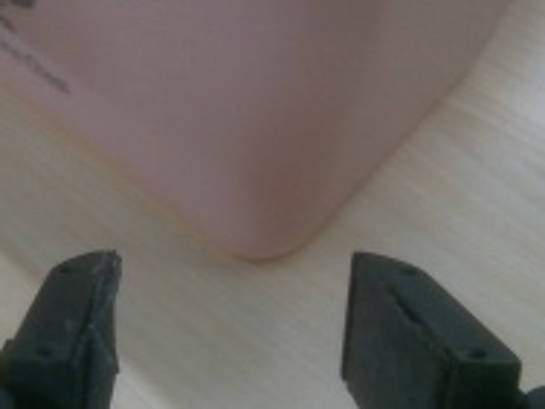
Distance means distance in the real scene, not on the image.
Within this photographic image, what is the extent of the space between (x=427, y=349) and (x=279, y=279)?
0.121 meters

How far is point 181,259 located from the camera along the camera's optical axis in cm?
19.9

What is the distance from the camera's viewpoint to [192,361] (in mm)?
180

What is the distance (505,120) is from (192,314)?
139 mm

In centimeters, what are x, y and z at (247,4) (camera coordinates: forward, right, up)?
(12.4, -0.5, 3.8)

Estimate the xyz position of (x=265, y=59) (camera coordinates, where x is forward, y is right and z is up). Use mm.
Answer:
(133, -2, 29)

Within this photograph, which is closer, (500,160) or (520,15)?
(500,160)

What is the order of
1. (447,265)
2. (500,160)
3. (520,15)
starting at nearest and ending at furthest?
(447,265) → (500,160) → (520,15)

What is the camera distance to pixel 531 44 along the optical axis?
0.903 feet

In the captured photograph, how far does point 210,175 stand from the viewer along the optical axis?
0.174m

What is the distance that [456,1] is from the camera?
0.590 feet

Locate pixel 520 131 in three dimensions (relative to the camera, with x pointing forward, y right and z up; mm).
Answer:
(247, 88, 25)

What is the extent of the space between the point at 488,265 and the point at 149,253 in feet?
0.354

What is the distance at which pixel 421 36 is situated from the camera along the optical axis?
0.565ft

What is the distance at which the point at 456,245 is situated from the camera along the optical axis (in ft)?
0.704

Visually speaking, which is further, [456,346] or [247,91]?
[247,91]

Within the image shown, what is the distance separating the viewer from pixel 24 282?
0.187 metres

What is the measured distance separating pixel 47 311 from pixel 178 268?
118 millimetres

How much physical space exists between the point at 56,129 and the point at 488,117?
0.517ft

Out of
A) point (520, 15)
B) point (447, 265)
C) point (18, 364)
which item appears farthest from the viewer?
point (520, 15)

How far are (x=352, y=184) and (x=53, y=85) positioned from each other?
0.329ft

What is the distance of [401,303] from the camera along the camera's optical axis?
8.9 centimetres
